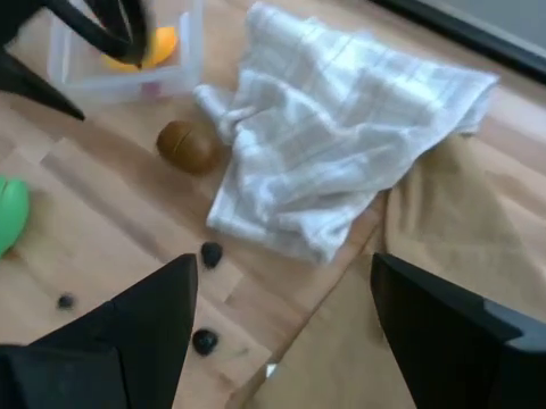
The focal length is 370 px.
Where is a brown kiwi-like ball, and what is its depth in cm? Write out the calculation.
Position in the image: (190, 147)
Endpoints: (159, 133), (218, 161)
Apparent span = √((218 - 159)² + (161 - 133)²) = 65 px
Physical span ≈ 6.7 cm
Distance = focal length × physical span / apparent span = 370 × 6.7 / 65 = 38.1 cm
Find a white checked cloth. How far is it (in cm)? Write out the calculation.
Position in the image: (341, 106)
Endpoints: (289, 255), (362, 33)
Apparent span = √((362 - 289)² + (255 - 33)²) = 234 px
Physical span ≈ 25.3 cm
Distance = focal length × physical span / apparent span = 370 × 25.3 / 234 = 40.0 cm
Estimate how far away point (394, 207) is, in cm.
37.6
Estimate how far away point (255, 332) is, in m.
0.358
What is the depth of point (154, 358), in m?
0.072
